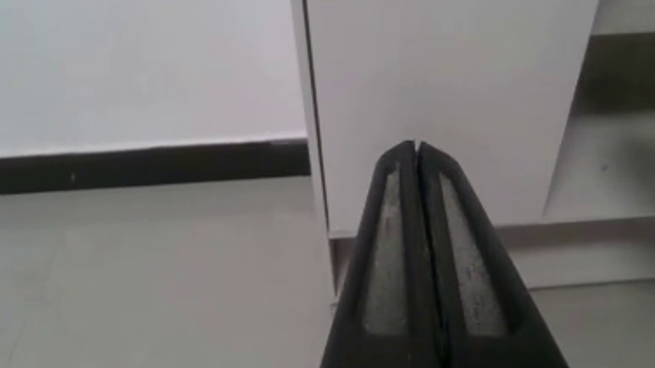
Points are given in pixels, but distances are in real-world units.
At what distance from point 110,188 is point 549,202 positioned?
1.813 ft

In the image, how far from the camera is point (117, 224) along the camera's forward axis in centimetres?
72.7

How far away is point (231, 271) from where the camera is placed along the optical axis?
26.36 inches

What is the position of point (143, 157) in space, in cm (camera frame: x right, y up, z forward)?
(-23.6, 3.4, 74.1)

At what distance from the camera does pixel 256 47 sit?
0.658 m

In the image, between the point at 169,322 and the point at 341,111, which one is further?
the point at 169,322

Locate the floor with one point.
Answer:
[77, 335]

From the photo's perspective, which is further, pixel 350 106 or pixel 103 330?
pixel 103 330

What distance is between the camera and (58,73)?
2.212 feet

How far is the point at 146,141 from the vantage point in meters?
0.735

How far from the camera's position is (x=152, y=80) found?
2.235 feet

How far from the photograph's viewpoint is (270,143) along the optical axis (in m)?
0.736

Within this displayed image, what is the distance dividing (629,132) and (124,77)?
587 millimetres

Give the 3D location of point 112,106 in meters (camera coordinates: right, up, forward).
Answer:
(-0.261, 0.093, 0.702)

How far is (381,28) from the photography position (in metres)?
0.398

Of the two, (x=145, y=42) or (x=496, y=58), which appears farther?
(x=145, y=42)

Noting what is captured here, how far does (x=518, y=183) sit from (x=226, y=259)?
13.99 inches

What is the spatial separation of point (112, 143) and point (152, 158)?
0.170ft
